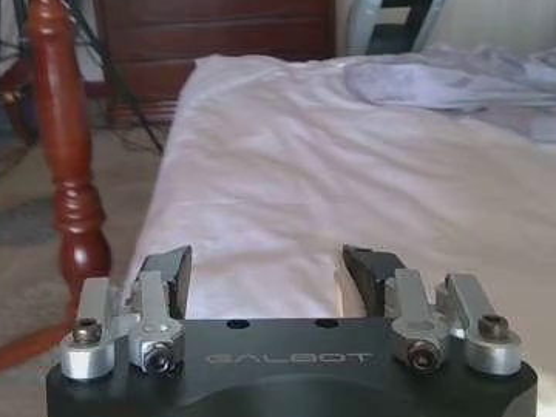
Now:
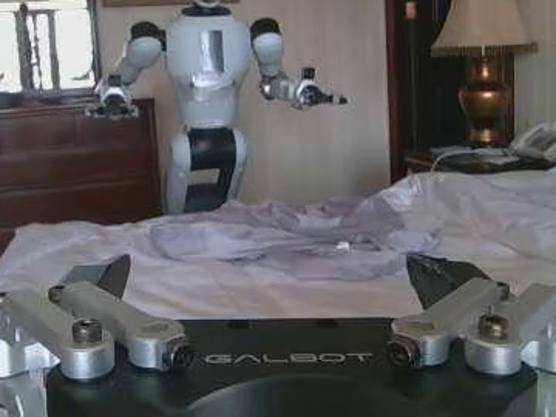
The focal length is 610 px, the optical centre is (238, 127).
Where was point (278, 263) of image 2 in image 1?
[505, 119]
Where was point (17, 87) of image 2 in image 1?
out of view
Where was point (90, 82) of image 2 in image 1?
out of view
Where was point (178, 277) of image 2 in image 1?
[381, 124]
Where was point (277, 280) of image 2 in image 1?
[502, 138]
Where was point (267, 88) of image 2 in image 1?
out of view
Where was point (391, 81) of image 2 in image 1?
out of view
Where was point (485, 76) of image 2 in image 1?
out of view
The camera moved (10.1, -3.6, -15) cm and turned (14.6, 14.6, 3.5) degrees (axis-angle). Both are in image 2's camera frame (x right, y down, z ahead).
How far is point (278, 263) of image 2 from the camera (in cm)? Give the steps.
In image 1: (505, 119)
Lens distortion: small
Corrected for the turn = (505, 119) rotated by (-14.6, -14.6, -3.5) degrees = (343, 262)
Shift in x = 343 − 278 = 65 px
Pixels from centre = 343 − 238 = 105 px
Depth = (focal length × move right − pixels from centre × move ahead) ÷ shift = (610 × 10.1 − 105 × (-15)) ÷ 65 = (6161 − (-1575)) ÷ 65 = 7736 ÷ 65 = 119.0 cm
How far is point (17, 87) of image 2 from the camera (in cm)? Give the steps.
In image 1: out of view, so can't triangulate
Depth by eye ≈ 335.7 cm
